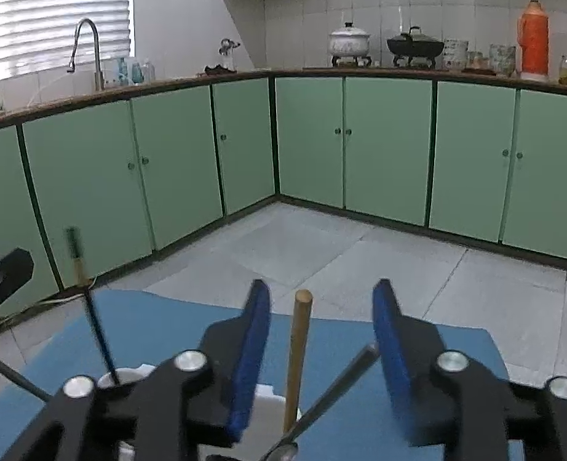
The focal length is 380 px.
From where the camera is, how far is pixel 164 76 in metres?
2.049

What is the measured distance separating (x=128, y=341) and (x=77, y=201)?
1.112m

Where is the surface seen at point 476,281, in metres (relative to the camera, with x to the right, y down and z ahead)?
(0.765, 0.217, 1.368)

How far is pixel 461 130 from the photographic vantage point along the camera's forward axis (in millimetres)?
1430

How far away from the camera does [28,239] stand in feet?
4.017

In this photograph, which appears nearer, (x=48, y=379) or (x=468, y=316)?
(x=48, y=379)

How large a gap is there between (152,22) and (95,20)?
0.372m

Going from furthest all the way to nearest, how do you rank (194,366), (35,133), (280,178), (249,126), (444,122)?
(280,178)
(249,126)
(444,122)
(35,133)
(194,366)

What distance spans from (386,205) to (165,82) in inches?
47.62

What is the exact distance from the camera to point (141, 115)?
1.456m

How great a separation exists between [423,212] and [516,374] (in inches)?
37.69

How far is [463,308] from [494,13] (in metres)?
1.524

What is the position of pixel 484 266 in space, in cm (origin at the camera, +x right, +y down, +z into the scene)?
(85.4, 16.7, 145.5)

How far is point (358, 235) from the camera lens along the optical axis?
184.7 cm

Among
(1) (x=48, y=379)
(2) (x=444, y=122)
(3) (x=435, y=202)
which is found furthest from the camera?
(3) (x=435, y=202)

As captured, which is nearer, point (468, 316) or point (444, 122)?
point (468, 316)

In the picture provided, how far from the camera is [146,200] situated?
1.590 m

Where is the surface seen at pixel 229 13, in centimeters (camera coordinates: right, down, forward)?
(-40.1, -146.2, 226.4)

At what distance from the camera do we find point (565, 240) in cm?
127.6

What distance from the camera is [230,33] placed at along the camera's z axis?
232.2 cm

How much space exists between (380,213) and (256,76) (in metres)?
0.989

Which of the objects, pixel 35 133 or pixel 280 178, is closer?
pixel 35 133

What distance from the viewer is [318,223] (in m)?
2.000
